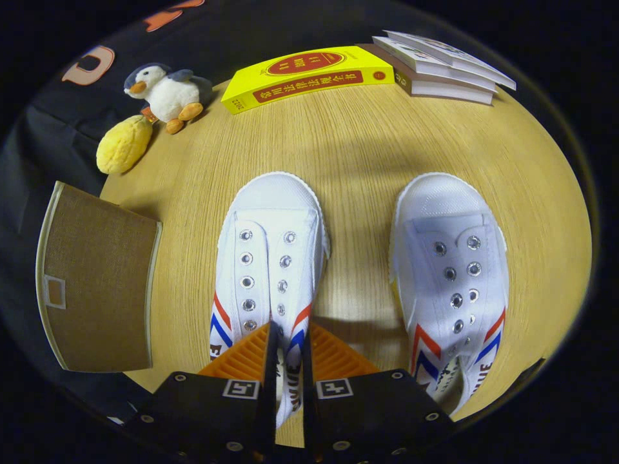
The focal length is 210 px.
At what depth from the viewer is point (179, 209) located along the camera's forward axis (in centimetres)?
24.1

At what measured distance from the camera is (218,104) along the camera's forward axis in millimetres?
322

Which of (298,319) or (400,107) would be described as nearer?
(298,319)

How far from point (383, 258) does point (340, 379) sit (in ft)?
0.359

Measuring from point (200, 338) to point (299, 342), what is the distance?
131 millimetres

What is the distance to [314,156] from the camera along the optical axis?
20.6 cm

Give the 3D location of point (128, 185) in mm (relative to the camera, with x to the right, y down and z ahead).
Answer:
(-392, -124, 328)

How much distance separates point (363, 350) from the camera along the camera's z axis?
133 mm

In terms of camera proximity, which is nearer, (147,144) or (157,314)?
(157,314)

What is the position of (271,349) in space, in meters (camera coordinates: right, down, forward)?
(-0.020, 0.075, 0.099)

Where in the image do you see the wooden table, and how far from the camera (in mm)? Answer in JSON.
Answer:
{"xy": [358, 148], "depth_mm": 195}

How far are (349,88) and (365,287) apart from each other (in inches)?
11.84

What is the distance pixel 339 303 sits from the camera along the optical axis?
152 millimetres

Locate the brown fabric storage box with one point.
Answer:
(94, 283)

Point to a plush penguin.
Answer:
(166,89)

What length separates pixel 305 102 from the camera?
0.806 ft

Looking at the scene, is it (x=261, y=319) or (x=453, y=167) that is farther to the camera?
(x=453, y=167)

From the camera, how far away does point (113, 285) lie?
6.45 inches

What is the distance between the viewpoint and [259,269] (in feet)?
0.440

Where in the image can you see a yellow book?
(307, 76)

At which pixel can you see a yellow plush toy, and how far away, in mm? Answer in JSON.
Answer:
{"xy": [124, 145], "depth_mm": 281}

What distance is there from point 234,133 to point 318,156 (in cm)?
15.0
